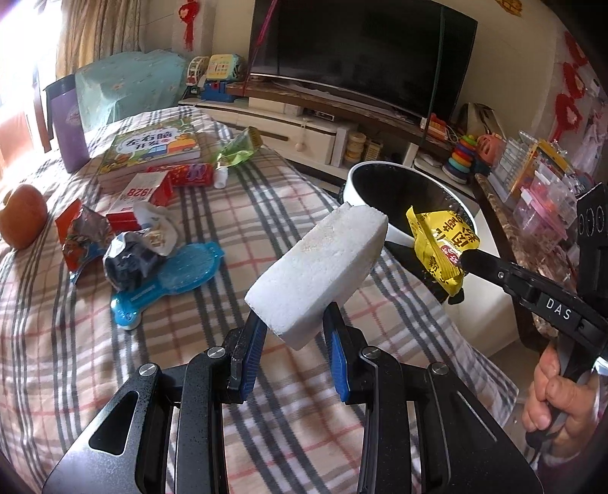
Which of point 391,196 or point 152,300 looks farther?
point 391,196

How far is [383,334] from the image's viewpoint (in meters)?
0.171

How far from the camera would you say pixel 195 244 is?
187mm

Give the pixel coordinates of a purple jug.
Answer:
(67, 122)

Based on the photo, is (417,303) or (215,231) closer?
(417,303)

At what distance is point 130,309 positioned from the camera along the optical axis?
142 millimetres

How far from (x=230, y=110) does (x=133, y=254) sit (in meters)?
1.355

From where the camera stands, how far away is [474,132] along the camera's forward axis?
847mm

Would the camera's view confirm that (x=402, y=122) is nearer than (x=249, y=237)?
No

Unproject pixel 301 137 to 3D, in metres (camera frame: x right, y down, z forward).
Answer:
(0.045, -0.583, 1.119)

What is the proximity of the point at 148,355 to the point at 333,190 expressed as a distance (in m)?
1.172

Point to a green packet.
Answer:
(239, 148)

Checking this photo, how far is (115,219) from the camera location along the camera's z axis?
0.593 ft

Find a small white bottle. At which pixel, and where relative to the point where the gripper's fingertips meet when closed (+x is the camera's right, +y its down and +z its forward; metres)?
(220, 177), offset (-0.088, -0.124, 0.140)

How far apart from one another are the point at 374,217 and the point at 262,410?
13.4 centimetres

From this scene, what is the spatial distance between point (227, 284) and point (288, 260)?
0.095 metres

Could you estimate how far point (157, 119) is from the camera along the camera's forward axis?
422 mm

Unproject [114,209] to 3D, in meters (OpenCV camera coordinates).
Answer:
(-0.179, -0.041, 0.183)

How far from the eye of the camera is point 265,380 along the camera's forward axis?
0.139 m

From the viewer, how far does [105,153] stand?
0.311 metres

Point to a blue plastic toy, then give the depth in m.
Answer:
(171, 281), 0.162 m

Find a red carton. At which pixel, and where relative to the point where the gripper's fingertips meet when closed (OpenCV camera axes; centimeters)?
[144, 194], offset (-15.7, -9.4, 7.9)

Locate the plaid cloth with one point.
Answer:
[196, 323]
